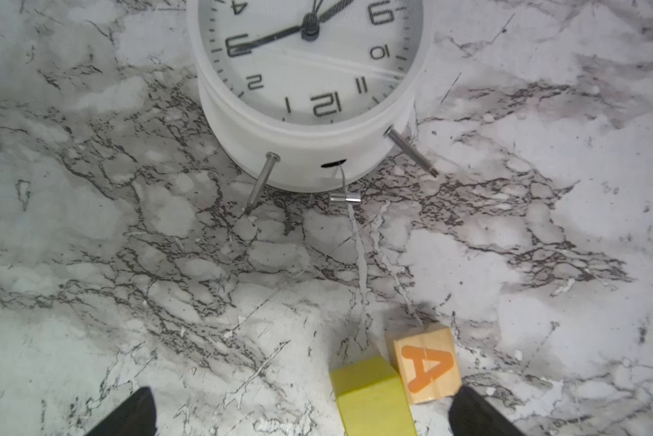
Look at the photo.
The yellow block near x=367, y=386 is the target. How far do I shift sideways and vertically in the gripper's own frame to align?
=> 3.1 cm right and 2.9 cm down
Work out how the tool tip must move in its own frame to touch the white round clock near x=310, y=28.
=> 0.6 cm right, 10.2 cm up and 9.0 cm forward
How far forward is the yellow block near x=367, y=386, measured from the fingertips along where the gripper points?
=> ~3.0 cm
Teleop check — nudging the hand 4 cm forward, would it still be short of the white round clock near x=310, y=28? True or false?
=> true
